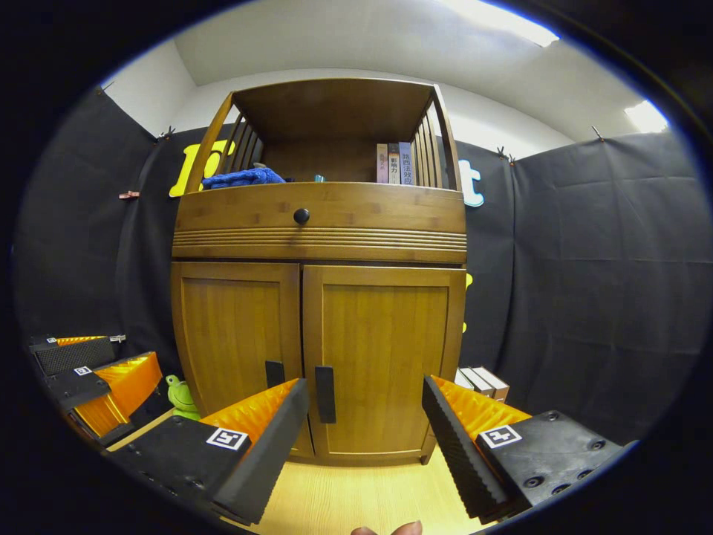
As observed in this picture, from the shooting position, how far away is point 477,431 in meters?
0.067

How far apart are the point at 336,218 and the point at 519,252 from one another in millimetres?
1083

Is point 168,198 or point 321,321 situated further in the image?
point 168,198

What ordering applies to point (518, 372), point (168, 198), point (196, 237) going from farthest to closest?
1. point (518, 372)
2. point (168, 198)
3. point (196, 237)

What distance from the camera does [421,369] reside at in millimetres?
373

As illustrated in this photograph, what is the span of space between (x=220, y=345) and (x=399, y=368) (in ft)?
1.071

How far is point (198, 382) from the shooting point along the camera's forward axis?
35.4 centimetres

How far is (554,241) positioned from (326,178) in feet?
3.411

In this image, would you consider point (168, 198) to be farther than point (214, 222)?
Yes

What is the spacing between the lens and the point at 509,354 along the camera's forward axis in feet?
3.230

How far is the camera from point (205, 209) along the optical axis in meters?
0.359

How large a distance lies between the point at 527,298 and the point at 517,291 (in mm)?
79

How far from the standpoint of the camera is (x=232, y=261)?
1.204 ft

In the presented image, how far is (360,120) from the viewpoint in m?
0.647

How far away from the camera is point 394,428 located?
0.371 m

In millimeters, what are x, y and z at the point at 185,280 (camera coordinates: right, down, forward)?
(-316, 25, 356)

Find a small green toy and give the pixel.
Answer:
(182, 397)

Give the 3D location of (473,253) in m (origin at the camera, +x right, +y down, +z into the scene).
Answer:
(0.545, -0.075, 1.016)
